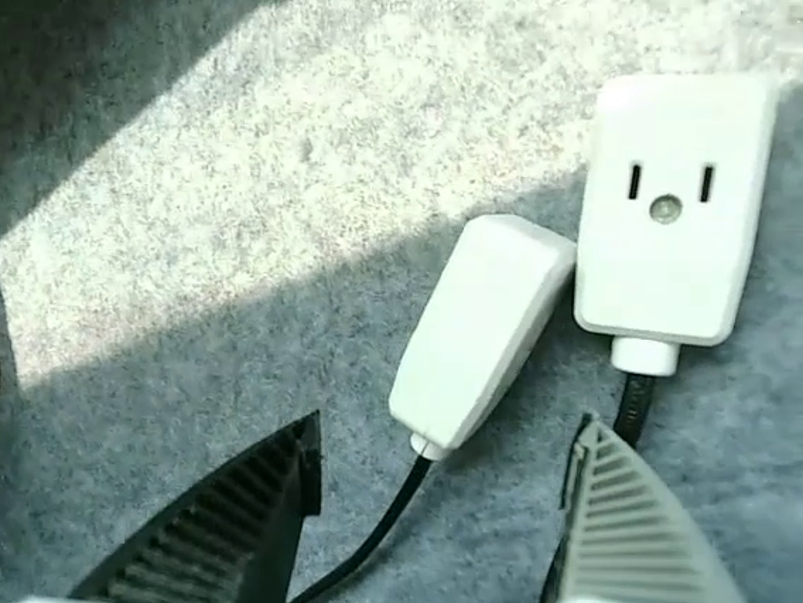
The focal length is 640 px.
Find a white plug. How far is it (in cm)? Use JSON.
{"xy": [509, 268], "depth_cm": 13.0}
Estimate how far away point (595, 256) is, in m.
0.127
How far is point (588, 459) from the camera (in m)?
0.111
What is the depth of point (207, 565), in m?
0.087
